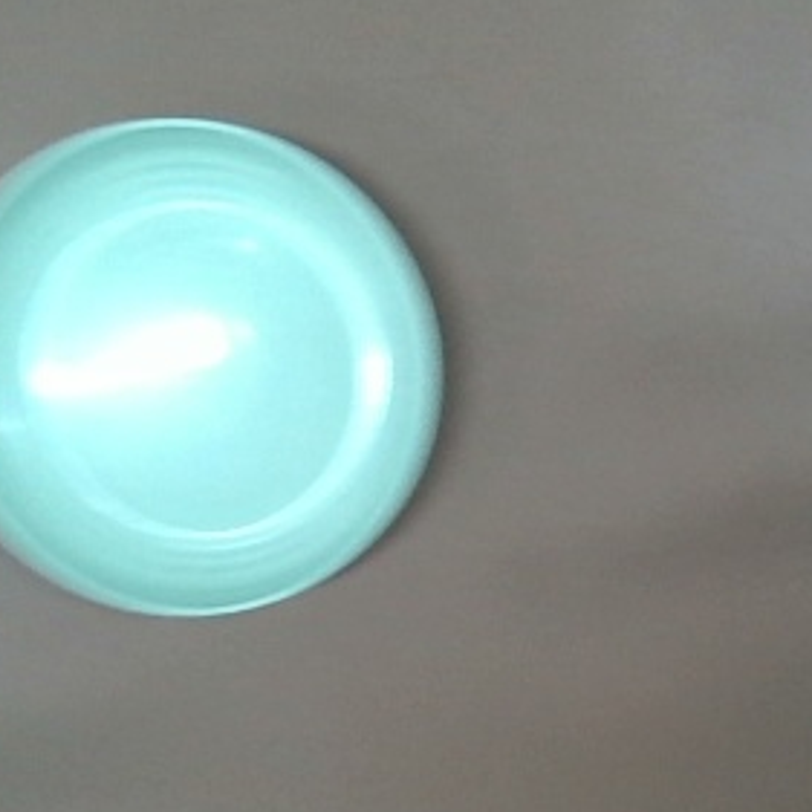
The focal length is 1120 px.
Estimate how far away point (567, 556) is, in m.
0.497
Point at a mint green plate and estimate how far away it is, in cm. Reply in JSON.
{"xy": [180, 339], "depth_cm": 46.9}
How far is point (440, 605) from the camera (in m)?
0.497
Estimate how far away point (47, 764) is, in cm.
49.8
